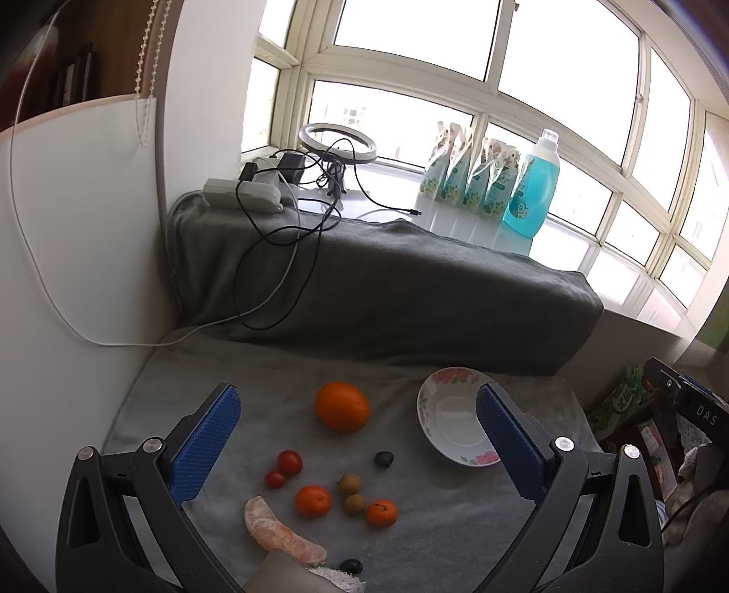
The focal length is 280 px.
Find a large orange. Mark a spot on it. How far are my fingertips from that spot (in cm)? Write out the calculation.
Where the fingertips would meet: pixel (358, 376), depth ≈ 13.1 cm
Large orange: pixel (343, 407), depth ≈ 35.1 cm
Ahead = object depth − fingertip depth = 35.1 − 13.1 = 22.0 cm
Right of the fingertips ≈ -2.1 cm
Down from the fingertips ≈ 10.2 cm
Total distance = √(ahead² + right² + down²) = √(22.0² + (-2.1)² + 10.2²) = 24.3 cm
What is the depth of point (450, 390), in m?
0.435
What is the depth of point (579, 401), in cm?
70.5
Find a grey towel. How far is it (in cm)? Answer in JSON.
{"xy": [282, 364], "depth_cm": 42.3}
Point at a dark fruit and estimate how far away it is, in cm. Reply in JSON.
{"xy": [383, 458], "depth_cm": 32.5}
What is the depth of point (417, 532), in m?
0.248
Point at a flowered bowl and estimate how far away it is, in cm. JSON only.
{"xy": [444, 411], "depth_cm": 40.3}
